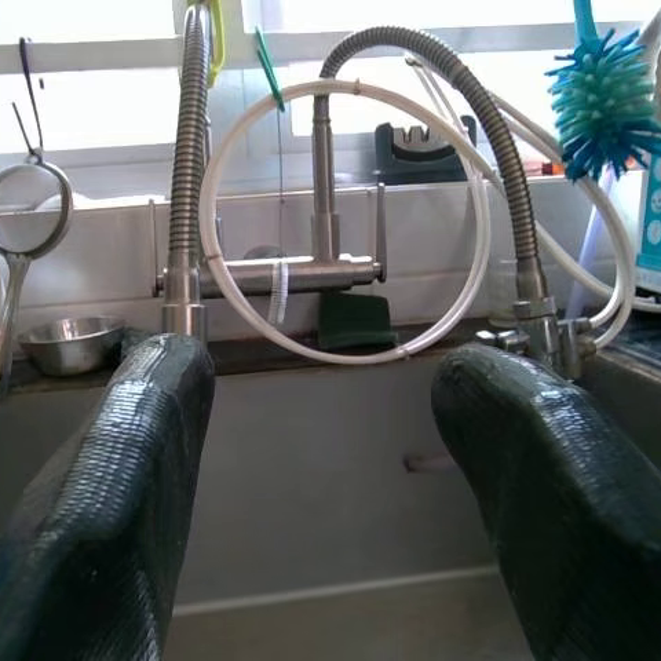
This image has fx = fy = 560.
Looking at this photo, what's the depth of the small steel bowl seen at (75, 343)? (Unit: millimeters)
About 426 mm
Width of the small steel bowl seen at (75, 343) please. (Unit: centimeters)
About 7.3 cm
